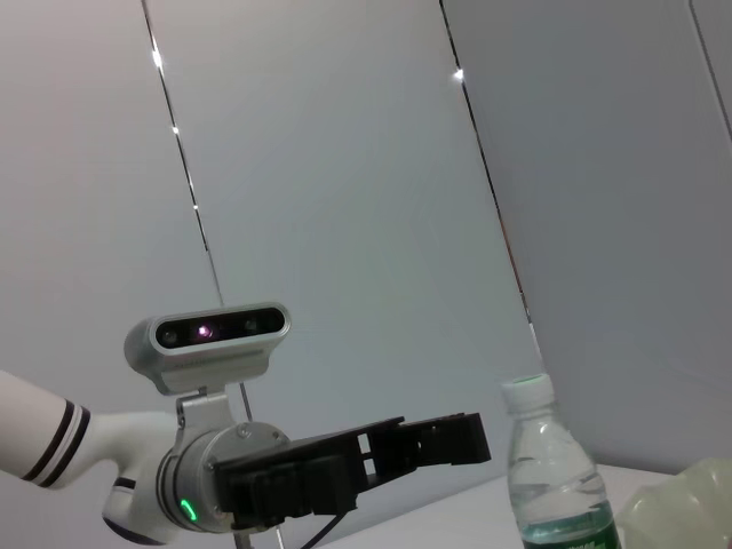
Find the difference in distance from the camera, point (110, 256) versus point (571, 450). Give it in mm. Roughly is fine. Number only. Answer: 381
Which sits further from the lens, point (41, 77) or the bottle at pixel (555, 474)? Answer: point (41, 77)
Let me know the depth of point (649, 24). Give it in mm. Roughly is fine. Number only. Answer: 656
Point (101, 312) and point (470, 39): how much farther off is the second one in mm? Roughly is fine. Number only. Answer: 139
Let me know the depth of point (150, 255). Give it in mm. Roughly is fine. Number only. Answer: 830
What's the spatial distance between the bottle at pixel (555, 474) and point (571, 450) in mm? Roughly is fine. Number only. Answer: 19
